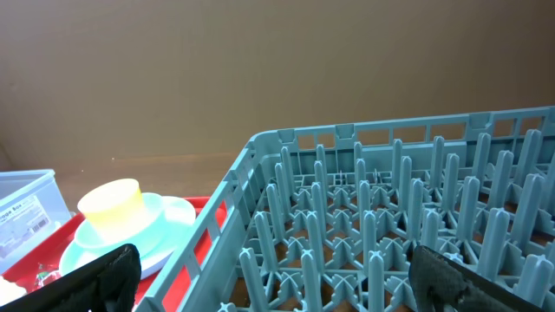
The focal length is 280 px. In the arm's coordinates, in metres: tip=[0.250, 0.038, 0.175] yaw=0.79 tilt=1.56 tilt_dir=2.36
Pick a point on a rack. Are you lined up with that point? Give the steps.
Rack: pixel (391, 216)
Going straight down, the gripper lands: below the image
Offset right in the image ≈ 0.119 m
Offset up in the image ≈ 0.215 m
Image right, in the arm's axes = (cos(yaw), sin(yaw)) = (cos(0.79), sin(0.79)) = (0.704, 0.710)
Image up, in the arm's axes = (-sin(yaw), cos(yaw)) = (-0.710, 0.704)
Move = offset right × image right + offset up × image up = 0.119 × (0.704, 0.710) + 0.215 × (-0.710, 0.704) = (-0.069, 0.236) m
New position = tip + move = (0.250, 0.038) + (-0.069, 0.236) = (0.181, 0.274) m
Length of the move = √((-0.069)² + 0.236²) = 0.246 m
Lined up (within 0.02 m)? 0.246 ≥ 0.02, so no
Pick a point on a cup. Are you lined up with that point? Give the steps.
Cup: pixel (110, 206)
Going straight down, the gripper lands: below the image
Offset right in the image ≈ -0.222 m
Offset up in the image ≈ 0.211 m
Image right, in the arm's axes = (cos(yaw), sin(yaw)) = (cos(0.79), sin(0.79)) = (0.704, 0.710)
Image up, in the arm's axes = (-sin(yaw), cos(yaw)) = (-0.710, 0.704)
Move = offset right × image right + offset up × image up = -0.222 × (0.704, 0.710) + 0.211 × (-0.710, 0.704) = (-0.306, -0.009) m
New position = tip + move = (0.250, 0.038) + (-0.306, -0.009) = (-0.056, 0.029) m
Length of the move = √((-0.306)² + (-0.009)²) = 0.306 m
Lined up (within 0.02 m)? 0.306 ≥ 0.02, so no
